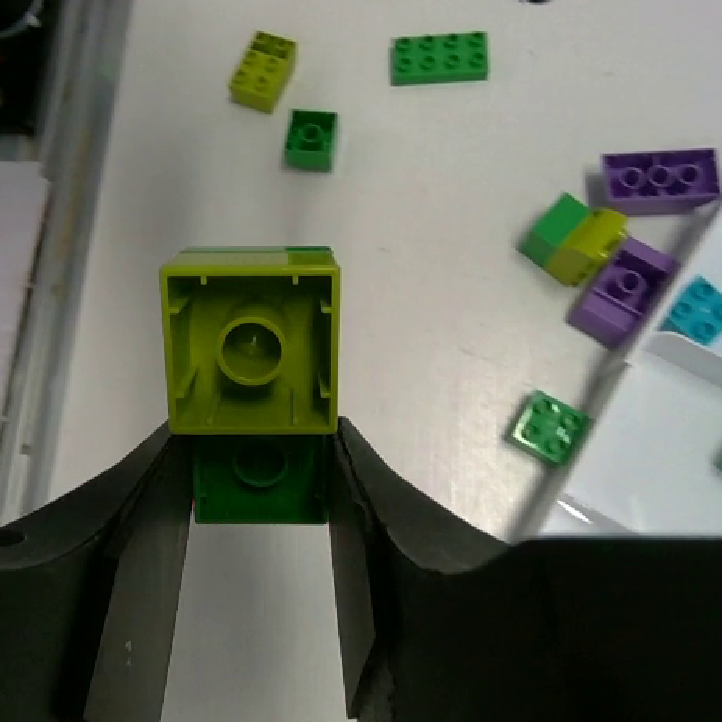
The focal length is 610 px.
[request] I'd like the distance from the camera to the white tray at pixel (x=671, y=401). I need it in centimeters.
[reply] Looks like 34.5 centimeters.
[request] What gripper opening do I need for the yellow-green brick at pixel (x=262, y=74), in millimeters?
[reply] I'd put it at 34 millimeters.
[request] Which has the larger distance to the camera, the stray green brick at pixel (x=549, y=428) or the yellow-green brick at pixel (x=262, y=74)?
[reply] Farther: the yellow-green brick
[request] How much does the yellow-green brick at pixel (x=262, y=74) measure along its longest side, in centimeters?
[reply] Approximately 5.0 centimeters.
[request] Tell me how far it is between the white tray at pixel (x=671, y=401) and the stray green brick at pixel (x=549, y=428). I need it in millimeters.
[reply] They're about 75 millimeters apart.
